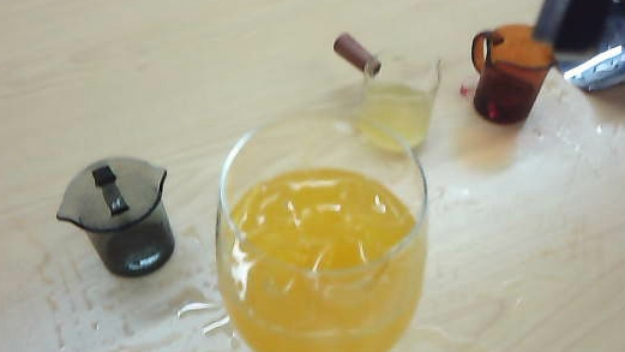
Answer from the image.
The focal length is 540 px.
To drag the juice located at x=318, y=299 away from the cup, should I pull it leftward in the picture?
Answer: yes
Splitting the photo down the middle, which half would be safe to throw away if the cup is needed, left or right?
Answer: left
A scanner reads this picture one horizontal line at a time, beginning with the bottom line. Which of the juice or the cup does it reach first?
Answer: the juice
